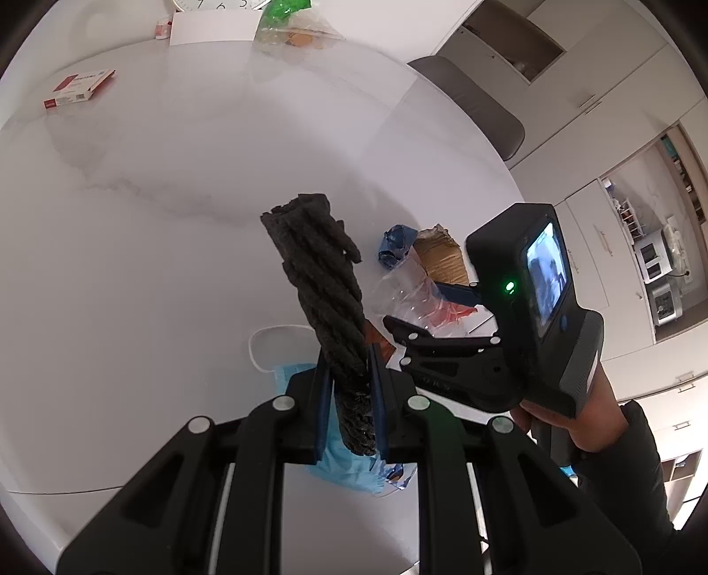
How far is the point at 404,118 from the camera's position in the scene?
466mm

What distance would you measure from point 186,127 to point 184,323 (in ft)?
0.840

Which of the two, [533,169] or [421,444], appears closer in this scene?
[421,444]

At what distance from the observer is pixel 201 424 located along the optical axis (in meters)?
0.063

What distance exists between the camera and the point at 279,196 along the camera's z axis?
11.22 inches

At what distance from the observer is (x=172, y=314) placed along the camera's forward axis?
0.201 metres

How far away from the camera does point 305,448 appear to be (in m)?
0.063

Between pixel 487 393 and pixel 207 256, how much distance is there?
249mm

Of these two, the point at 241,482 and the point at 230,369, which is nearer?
the point at 241,482

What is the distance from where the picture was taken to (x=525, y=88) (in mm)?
1203

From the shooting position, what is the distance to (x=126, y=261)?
193 mm

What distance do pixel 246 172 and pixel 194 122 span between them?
0.405 ft

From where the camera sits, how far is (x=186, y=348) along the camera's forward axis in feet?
0.650

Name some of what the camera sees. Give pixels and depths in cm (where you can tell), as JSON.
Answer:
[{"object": "red-and-white box", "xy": [79, 89]}, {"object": "black woven mat", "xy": [322, 283], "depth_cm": 9.1}, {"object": "white card", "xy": [212, 26]}, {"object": "grey chair", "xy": [473, 102], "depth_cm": 68.6}, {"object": "white table", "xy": [176, 199], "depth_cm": 23.2}]

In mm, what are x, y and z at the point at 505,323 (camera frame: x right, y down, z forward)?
(77, 16, 119)

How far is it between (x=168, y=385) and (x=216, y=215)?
169mm

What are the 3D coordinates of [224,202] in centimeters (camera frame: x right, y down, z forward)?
(-13.1, -9.2, 25.5)

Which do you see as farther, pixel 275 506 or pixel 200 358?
pixel 200 358
